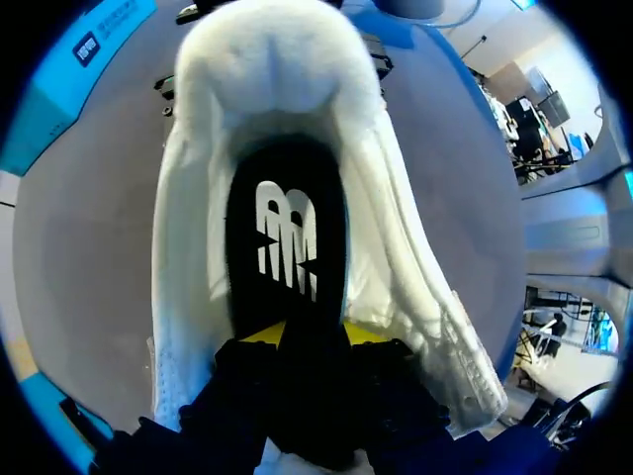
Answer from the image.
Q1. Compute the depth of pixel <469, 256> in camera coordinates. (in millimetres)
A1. Looks like 167 mm.

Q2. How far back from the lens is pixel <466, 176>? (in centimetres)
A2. 17.3 cm from the camera.

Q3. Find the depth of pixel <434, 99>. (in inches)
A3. Its depth is about 6.9 in.

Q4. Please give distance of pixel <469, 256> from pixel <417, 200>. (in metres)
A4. Around 0.084 m.

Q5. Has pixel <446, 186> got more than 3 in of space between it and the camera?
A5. yes

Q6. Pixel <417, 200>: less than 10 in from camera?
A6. yes

